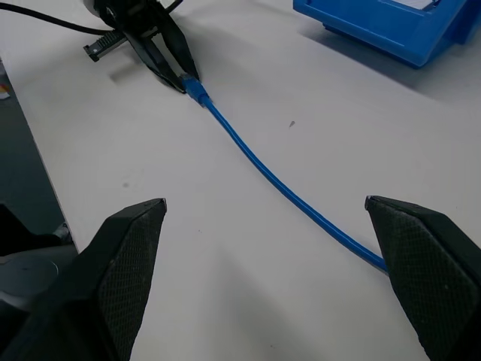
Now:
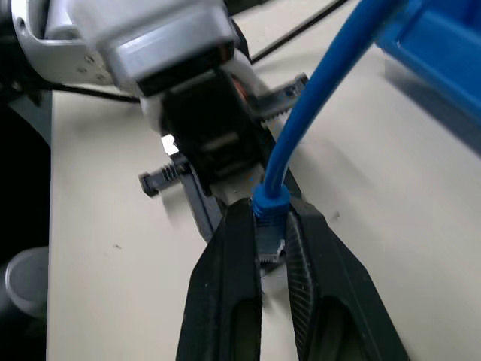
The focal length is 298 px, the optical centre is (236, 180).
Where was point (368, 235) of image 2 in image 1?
[311, 133]
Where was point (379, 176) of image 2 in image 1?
[309, 98]
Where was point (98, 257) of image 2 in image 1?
[102, 209]
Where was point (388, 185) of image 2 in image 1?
[317, 102]
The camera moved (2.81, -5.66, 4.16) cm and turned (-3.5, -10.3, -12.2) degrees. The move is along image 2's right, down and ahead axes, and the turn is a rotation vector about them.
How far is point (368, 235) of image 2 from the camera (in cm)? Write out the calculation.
In image 1: (311, 133)
Lens distortion: small
Without the rotation = (311, 133) rotated by (3.5, 10.3, 12.2) degrees = (383, 135)
Parallax in y = 135 - 235 = -100 px
Pixels from centre = 135 - 180 = -45 px
Depth = (focal length * move down - pixels from centre * move ahead) / parallax = (298 * (-5.66) - (-45) * 4.16) / (-100) = (-1686.68 - (-187.2)) / (-100) = -1499.48 / (-100) = 15.0 cm
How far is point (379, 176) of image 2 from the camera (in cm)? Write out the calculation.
In image 1: (309, 98)
Lens distortion: small
Without the rotation = (309, 98) rotated by (3.5, 10.3, 12.2) degrees = (390, 97)
Parallax in y = 97 - 176 = -79 px
Pixels from centre = 97 - 180 = -83 px
Depth = (focal length * move down - pixels from centre * move ahead) / parallax = (298 * (-5.66) - (-83) * 4.16) / (-79) = (-1686.68 - (-345.28)) / (-79) = -1341.4 / (-79) = 17.0 cm
